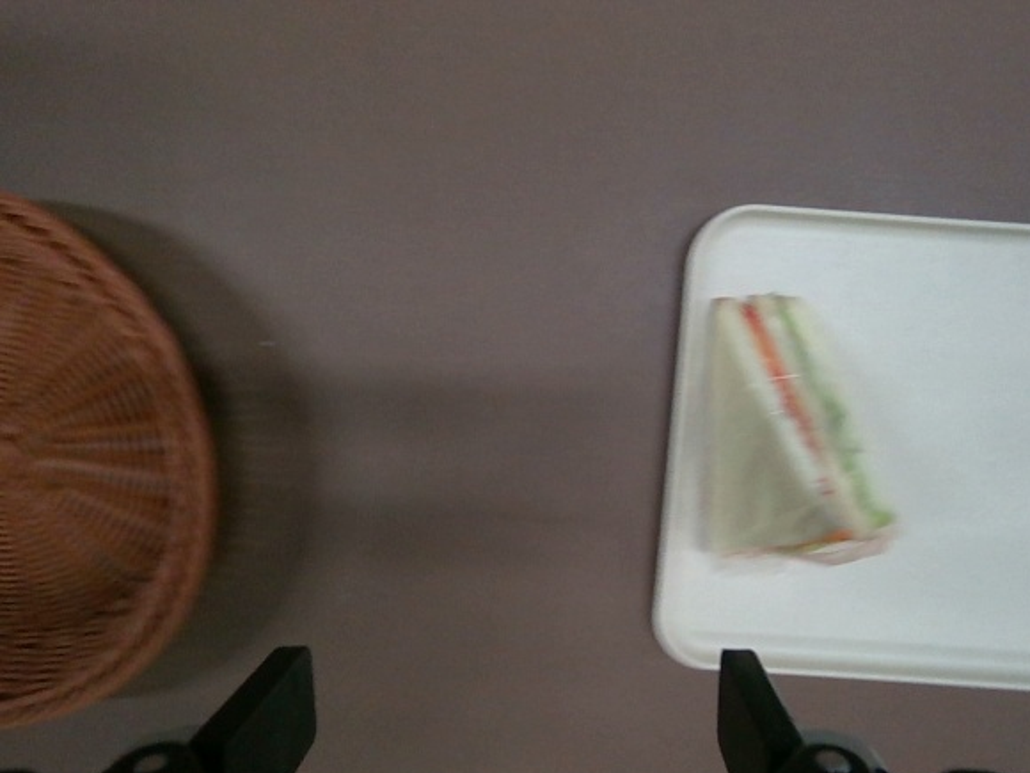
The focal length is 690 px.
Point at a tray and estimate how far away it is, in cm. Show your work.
Location: (995, 603)
Opposite edges: (891, 681), (923, 219)
Apparent size = √((923 − 891)² + (681 − 219)²) = 463 px
Physical size ≈ 27.1 cm
Depth = focal length × physical size / apparent size = 690 × 27.1 / 463 = 40.4 cm
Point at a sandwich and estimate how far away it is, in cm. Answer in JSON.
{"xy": [791, 432], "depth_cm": 33.1}
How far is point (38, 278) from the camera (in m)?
0.372
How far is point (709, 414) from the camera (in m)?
0.393
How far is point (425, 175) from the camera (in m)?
0.380
